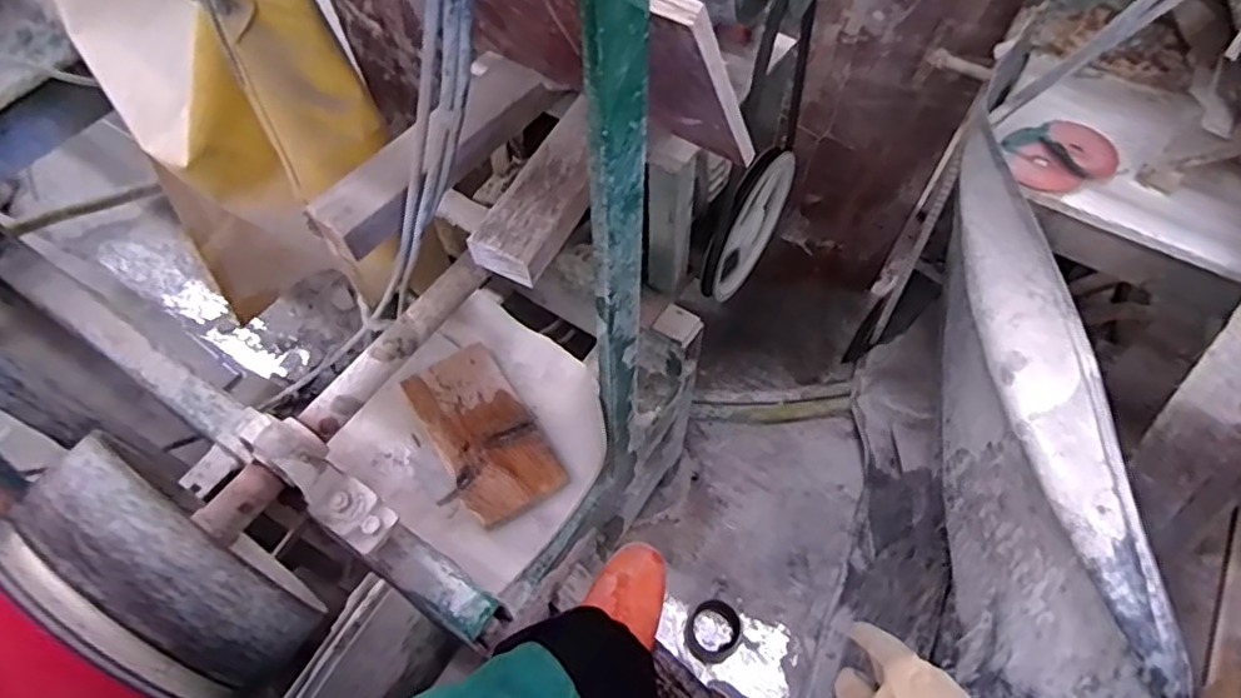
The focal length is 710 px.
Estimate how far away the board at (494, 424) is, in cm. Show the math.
Endpoints: (431, 364), (518, 515)
Physical span ≈ 22.7 cm
Apparent span = √((518 - 431)² + (515 - 364)²) = 174 px
Distance = focal length × physical span / apparent span = 710 × 22.7 / 174 = 92.6 cm
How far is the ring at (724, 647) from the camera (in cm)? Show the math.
Endpoints: (712, 598), (712, 664)
Physical span ≈ 10.9 cm
Apparent span = 664 - 598 = 66 px
Distance = focal length × physical span / apparent span = 710 × 10.9 / 66 = 117.3 cm
